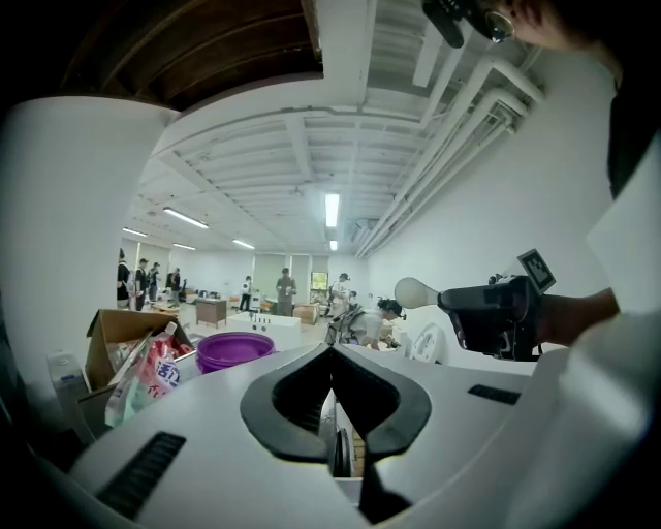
the surface at (x=378, y=163) z-depth:
5.6 ft
Euclidean the surface at (x=378, y=163)–the surface at (x=257, y=131):
4.7 ft
the surface at (x=257, y=131) depth value:
4.0 ft
the surface at (x=231, y=213) vs the surface at (x=326, y=217) closest:
the surface at (x=326, y=217)
depth diff the surface at (x=278, y=343) - the surface at (x=340, y=136):
4.7 ft
depth at the surface at (x=218, y=306):
11.8 ft
3D dist the surface at (x=231, y=213) to the surface at (x=340, y=136):
9.0 ft
